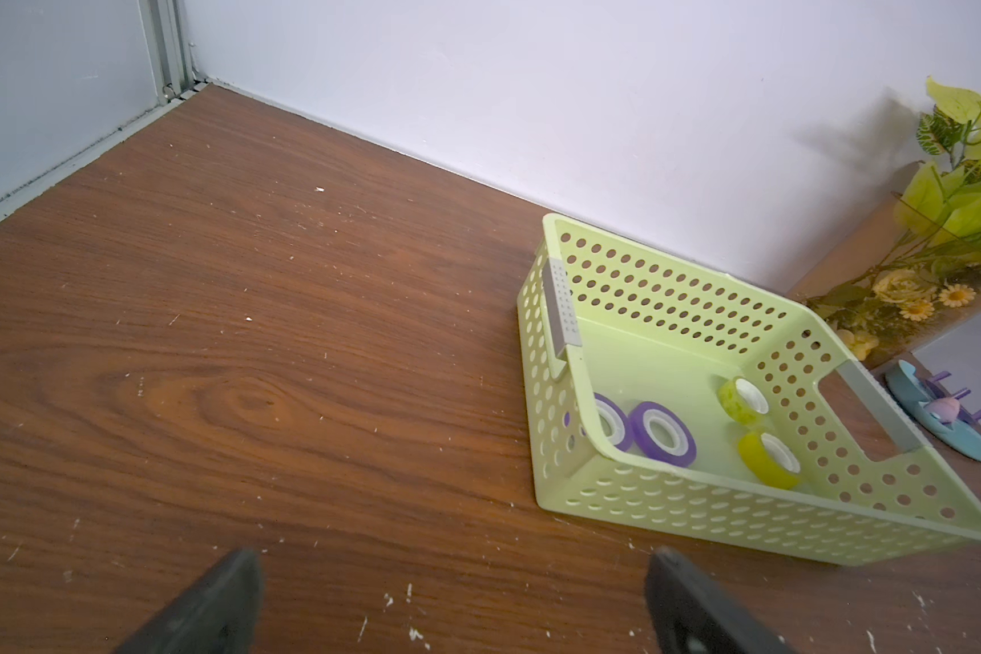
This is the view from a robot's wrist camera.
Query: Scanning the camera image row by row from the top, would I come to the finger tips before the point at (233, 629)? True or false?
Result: true
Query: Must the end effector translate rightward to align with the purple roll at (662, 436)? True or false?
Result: true
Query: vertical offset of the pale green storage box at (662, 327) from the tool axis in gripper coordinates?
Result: 81 mm down
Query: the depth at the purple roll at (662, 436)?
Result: roughly 307 mm
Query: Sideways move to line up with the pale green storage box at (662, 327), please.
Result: 211 mm to the right
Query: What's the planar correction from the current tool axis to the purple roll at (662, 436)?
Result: 165 mm to the right, then 117 mm down
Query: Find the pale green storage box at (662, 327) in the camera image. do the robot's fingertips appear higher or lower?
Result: lower
